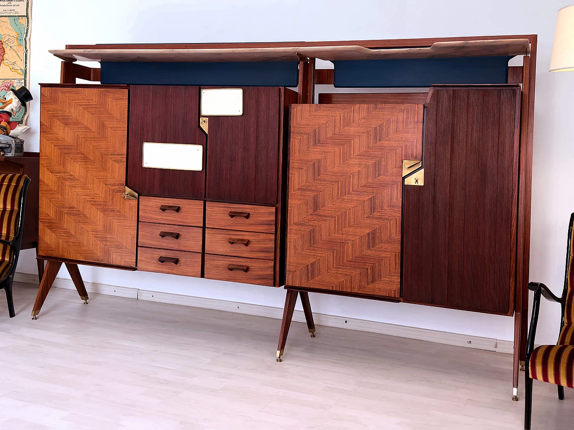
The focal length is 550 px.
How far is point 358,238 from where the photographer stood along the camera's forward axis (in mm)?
2738

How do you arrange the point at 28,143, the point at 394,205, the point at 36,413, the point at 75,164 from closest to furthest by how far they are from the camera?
the point at 36,413 < the point at 394,205 < the point at 75,164 < the point at 28,143

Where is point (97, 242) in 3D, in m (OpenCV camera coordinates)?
(-1.11, 0.16, 3.24)

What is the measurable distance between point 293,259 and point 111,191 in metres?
1.16

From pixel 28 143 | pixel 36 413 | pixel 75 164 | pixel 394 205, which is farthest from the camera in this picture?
pixel 28 143

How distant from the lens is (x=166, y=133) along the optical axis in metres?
3.05

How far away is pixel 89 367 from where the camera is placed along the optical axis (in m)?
2.63

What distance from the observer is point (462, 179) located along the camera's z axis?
2.53 metres

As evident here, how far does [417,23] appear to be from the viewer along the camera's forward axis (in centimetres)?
319

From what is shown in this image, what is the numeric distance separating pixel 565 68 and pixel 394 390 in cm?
152

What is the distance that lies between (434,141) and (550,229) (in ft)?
3.16

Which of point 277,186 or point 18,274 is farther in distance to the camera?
point 18,274

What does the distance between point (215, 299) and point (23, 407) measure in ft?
5.58

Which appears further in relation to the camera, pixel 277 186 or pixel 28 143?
pixel 28 143

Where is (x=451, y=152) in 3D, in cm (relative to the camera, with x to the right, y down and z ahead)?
(76, -29, 253)

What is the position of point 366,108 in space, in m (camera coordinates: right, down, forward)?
(0.39, -0.52, 2.68)

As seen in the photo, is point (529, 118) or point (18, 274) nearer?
point (529, 118)

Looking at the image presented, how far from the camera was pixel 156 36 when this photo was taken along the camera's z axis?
3.84 meters

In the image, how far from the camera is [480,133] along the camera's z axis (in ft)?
8.16

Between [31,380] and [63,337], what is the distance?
0.61 meters

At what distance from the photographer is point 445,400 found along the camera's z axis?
7.88 ft

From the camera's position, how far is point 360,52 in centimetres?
275

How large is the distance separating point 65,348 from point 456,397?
6.46 feet
